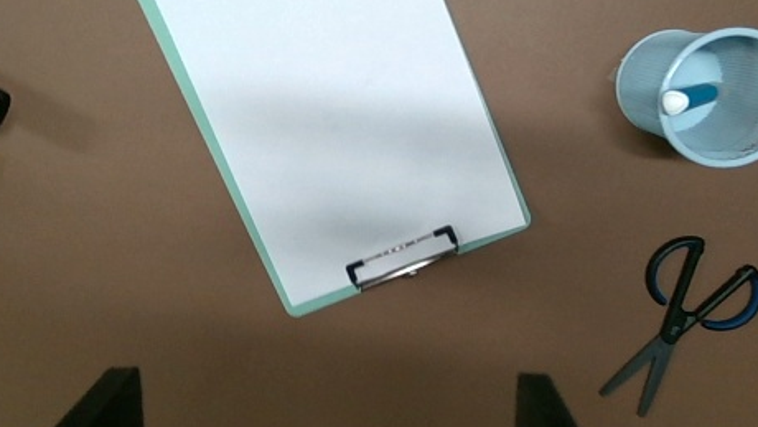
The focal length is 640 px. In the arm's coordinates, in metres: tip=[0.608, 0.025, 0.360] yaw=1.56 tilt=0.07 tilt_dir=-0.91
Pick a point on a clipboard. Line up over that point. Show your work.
Clipboard: pixel (328, 89)
Going straight down, the gripper lands at: (384, 157)
Offset right in the image ≈ -0.045 m
Offset up in the image ≈ 0.056 m
Image right, in the arm's axes = (cos(yaw), sin(yaw)) = (cos(1.56), sin(1.56)) = (0.011, 1.000)
Image up, in the arm's axes = (-sin(yaw), cos(yaw)) = (-1.000, 0.011)
Move = offset right × image right + offset up × image up = -0.045 × (0.011, 1.000) + 0.056 × (-1.000, 0.011) = (-0.056, -0.044) m
Target = tip + move = (0.608, 0.025) + (-0.056, -0.044) = (0.552, -0.019) m
Distance to move = √((-0.056)² + (-0.044)²) = 0.071 m
Already lined up (within 0.02 m)? 0.071 ≥ 0.02, so no
